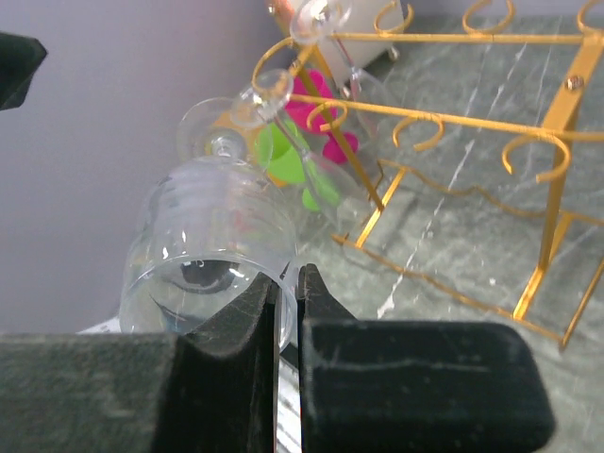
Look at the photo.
In the comparison between pixel (450, 103) and pixel (435, 15), the closer to the camera is pixel (450, 103).
Pixel (90, 202) is at a depth of 0.718 metres.
By my estimate, pixel (411, 204) is 0.607 metres from the camera.
The depth of pixel (586, 210) minus the depth of pixel (451, 406) comes out to 0.455 metres.
The depth of pixel (253, 408) is 0.064 metres.
